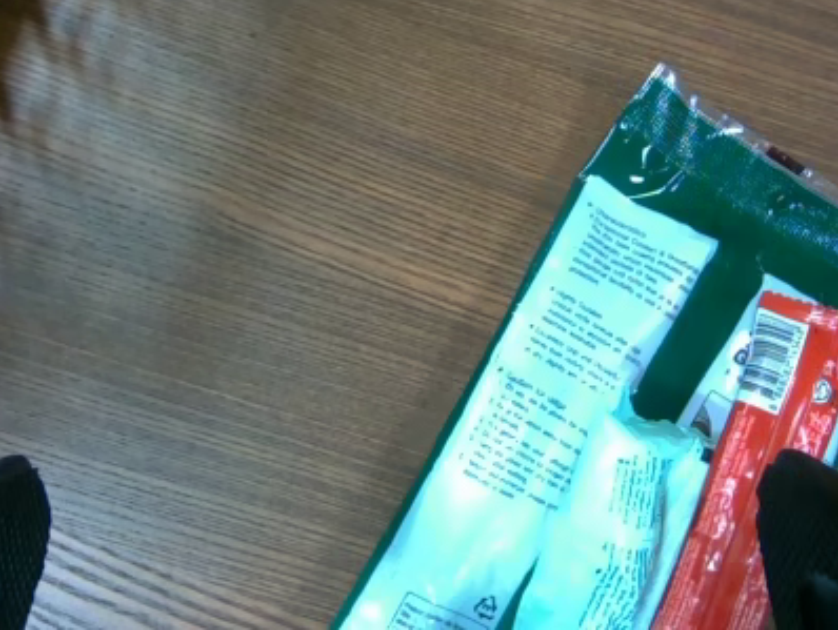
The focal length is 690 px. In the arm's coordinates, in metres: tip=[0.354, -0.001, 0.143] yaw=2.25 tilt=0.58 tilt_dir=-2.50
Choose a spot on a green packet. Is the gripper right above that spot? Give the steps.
Green packet: at (700, 222)
Where the gripper would land: (395, 399)
Gap right in the picture ≈ 0.108 m
Gap up in the picture ≈ 0.064 m
Picture right, in the arm's axes = (cos(yaw), sin(yaw)) = (cos(2.25), sin(2.25)) = (-0.628, 0.778)
Picture up, in the arm's axes = (-sin(yaw), cos(yaw)) = (-0.778, -0.628)
Move = gap right × picture right + gap up × picture up = 0.108 × (-0.628, 0.778) + 0.064 × (-0.778, -0.628) = (-0.118, 0.044) m
Target = tip + move = (0.354, -0.001) + (-0.118, 0.044) = (0.236, 0.043) m
Distance to move = √((-0.118)² + 0.044²) = 0.126 m
Lined up (within 0.02 m)? 0.126 ≥ 0.02, so no
